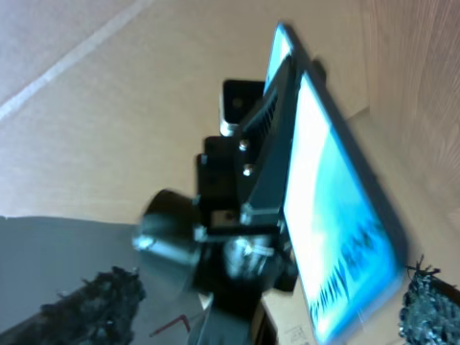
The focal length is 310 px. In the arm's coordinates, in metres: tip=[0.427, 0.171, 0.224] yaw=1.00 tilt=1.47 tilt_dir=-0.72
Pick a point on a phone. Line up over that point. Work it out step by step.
Phone: pixel (347, 234)
Spot straight below the gripper: (344, 246)
Error right in the image ≈ -0.002 m
Error up in the image ≈ -0.002 m
Image right, in the arm's axes = (cos(yaw), sin(yaw)) = (cos(1.00), sin(1.00)) = (0.540, 0.841)
Image up, in the arm's axes = (-sin(yaw), cos(yaw)) = (-0.841, 0.540)
Move = error right × image right + error up × image up = -0.002 × (0.540, 0.841) + (-0.002) × (-0.841, 0.540) = (0.001, -0.003) m
Target = tip + move = (0.427, 0.171) + (0.001, -0.003) = (0.428, 0.168) m
Length of the move = √(0.001² + (-0.003)²) = 0.003 m
Already lined up (within 0.02 m)? 0.003 < 0.02, so yes
